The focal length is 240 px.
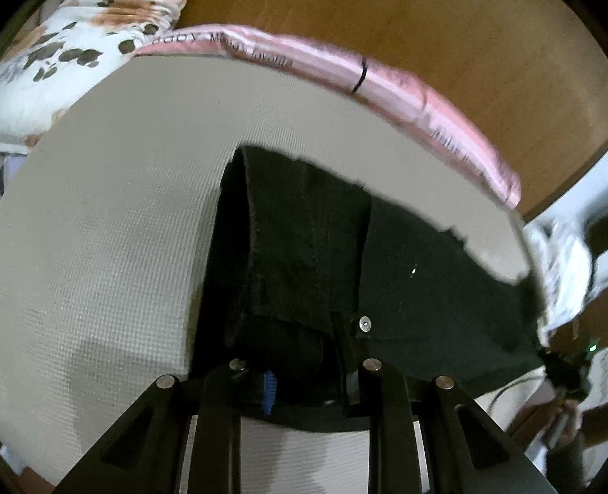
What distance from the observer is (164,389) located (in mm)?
59

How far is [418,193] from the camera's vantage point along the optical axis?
34.3 centimetres

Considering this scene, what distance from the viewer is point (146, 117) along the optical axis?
20.2cm

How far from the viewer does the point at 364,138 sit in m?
0.34

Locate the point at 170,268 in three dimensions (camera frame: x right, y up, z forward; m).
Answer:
(-0.097, -0.015, 0.156)

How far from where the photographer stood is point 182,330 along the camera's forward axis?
0.14 m

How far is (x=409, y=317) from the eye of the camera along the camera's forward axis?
203 mm

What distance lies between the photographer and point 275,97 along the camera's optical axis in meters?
0.30

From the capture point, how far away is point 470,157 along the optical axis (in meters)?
0.46

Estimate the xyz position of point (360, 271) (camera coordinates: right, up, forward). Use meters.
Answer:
(0.049, -0.021, 0.203)

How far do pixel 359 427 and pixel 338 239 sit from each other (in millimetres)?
164

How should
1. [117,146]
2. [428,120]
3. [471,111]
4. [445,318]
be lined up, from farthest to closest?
[471,111]
[428,120]
[445,318]
[117,146]

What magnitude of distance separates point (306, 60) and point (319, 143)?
201mm

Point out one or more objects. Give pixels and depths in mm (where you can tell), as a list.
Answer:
- metal rivet [365,324]
- pink striped cloth [381,80]: 360 mm
- white textured mattress [106,264]: 133 mm
- floral pillow [67,48]

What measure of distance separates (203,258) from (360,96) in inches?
16.24

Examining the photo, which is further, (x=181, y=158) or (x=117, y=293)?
(x=181, y=158)

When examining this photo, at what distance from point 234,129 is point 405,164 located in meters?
0.28

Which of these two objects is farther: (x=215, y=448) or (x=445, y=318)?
(x=445, y=318)
